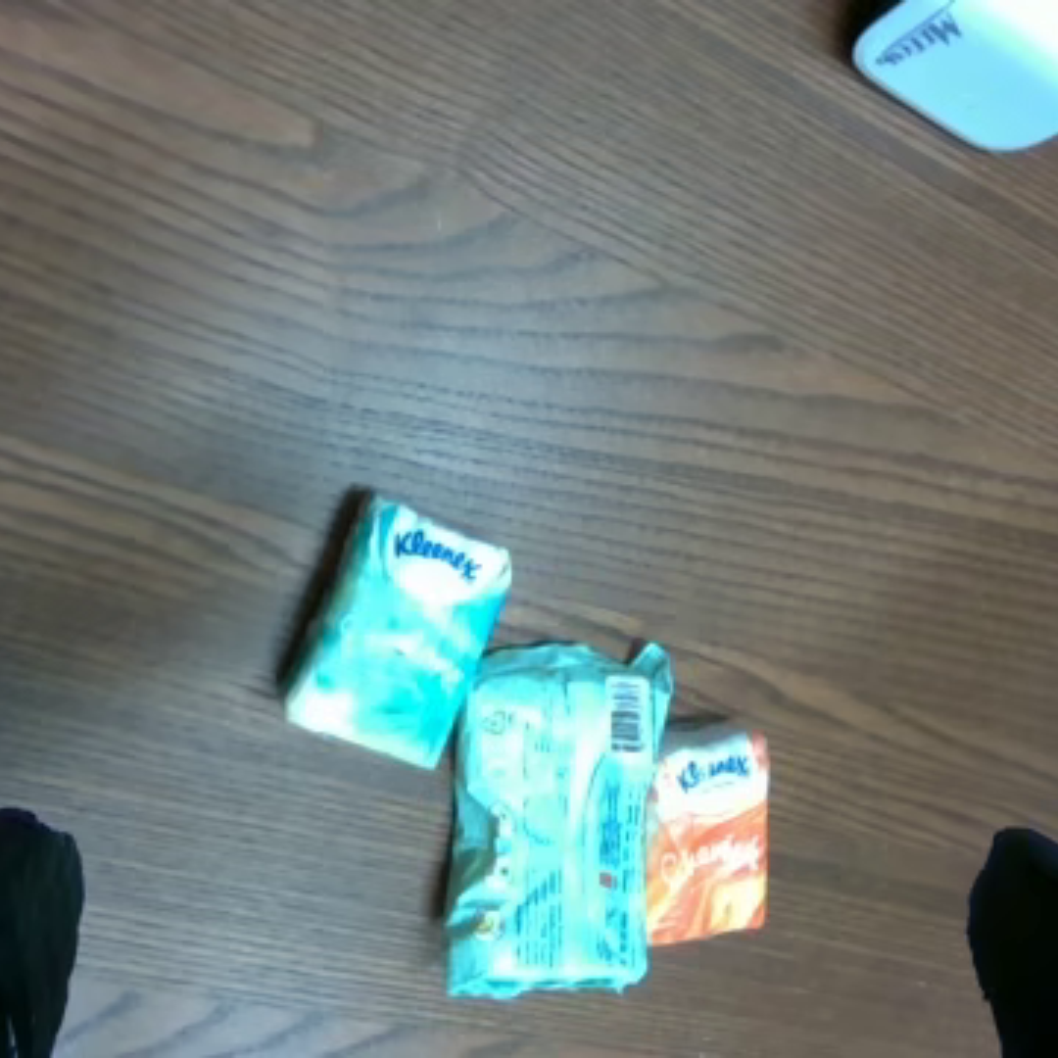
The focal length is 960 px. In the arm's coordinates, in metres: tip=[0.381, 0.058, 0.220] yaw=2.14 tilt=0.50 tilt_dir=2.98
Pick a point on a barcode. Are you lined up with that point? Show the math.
Barcode: at (624, 689)
Where the gripper would land: (270, 569)
Error right in the image ≈ 0.116 m
Error up in the image ≈ -0.042 m
Image right, in the arm's axes = (cos(yaw), sin(yaw)) = (cos(2.14), sin(2.14)) = (-0.539, 0.842)
Image up, in the arm's axes = (-sin(yaw), cos(yaw)) = (-0.842, -0.539)
Move = error right * image right + error up * image up = 0.116 * (-0.539, 0.842) + (-0.042) * (-0.842, -0.539) = (-0.027, 0.120) m
Goal = tip + move = (0.381, 0.058) + (-0.027, 0.120) = (0.354, 0.178) m
Distance to move = sqrt((-0.027)^2 + 0.120^2) = 0.123 m
Lined up (within 0.02 m)? 0.123 >= 0.02, so no
